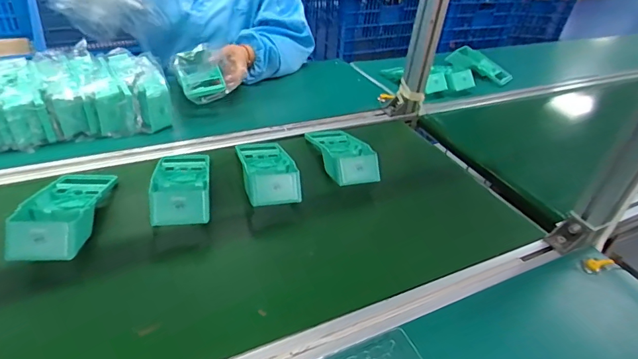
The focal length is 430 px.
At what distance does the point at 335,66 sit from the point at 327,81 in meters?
0.084

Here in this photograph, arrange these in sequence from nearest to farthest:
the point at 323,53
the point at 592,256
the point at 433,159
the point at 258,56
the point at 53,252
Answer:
1. the point at 53,252
2. the point at 592,256
3. the point at 433,159
4. the point at 258,56
5. the point at 323,53

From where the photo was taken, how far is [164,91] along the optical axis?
78.2 centimetres

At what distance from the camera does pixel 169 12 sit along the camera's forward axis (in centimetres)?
110.8

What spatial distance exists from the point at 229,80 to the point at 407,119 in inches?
16.78

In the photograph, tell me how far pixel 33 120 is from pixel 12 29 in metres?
1.049

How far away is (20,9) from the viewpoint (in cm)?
145.1

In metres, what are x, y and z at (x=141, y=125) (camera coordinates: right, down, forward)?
(-0.335, -0.102, 0.808)

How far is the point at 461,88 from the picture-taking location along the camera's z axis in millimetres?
1265

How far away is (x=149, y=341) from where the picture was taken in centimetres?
50.3

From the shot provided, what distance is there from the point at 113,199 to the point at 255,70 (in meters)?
0.520

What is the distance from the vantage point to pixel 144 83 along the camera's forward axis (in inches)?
30.42

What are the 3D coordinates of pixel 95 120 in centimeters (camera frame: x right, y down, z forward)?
(-39.9, -10.6, 76.4)

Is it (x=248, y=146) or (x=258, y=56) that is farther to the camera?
(x=258, y=56)

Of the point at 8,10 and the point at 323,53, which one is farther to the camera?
the point at 323,53

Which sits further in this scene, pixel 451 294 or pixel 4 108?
pixel 4 108

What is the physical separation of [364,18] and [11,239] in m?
2.072

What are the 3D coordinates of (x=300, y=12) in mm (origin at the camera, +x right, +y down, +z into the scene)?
(-51, -454, 1167)

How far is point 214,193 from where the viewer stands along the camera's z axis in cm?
68.5

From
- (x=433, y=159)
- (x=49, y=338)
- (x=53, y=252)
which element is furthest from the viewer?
(x=433, y=159)

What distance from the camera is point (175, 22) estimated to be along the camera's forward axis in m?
1.104

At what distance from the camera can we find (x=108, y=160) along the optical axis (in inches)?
28.37

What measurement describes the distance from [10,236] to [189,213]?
208 mm
